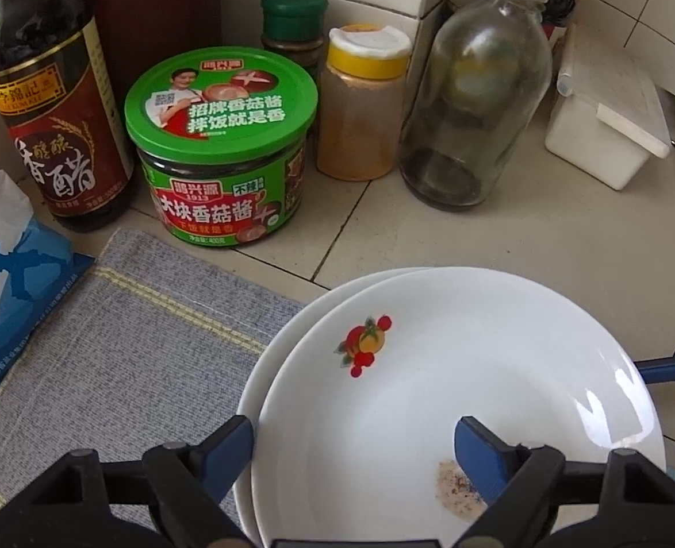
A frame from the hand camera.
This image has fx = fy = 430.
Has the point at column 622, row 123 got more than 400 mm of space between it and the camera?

no

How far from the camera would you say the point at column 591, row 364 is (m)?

0.168

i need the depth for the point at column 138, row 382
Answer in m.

0.195

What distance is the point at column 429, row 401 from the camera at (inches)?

6.8

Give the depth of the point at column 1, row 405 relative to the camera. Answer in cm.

17.5

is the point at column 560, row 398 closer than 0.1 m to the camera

no

